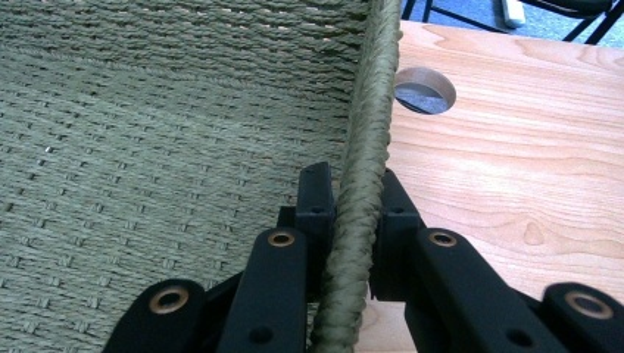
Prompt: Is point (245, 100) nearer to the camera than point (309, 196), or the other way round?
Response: point (309, 196)

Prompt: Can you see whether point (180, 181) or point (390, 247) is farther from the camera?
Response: point (180, 181)

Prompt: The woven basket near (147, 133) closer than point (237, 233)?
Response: No

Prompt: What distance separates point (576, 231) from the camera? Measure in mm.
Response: 185

